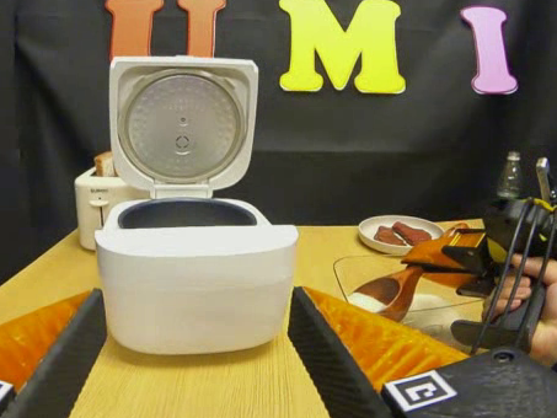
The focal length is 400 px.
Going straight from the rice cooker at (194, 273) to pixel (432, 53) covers 950 millimetres.
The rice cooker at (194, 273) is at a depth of 364 millimetres.
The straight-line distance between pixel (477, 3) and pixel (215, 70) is 921 millimetres.
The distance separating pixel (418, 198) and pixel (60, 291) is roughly 920 millimetres.
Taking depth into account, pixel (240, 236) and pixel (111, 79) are 325 millimetres apart.
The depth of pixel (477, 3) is 914 millimetres.
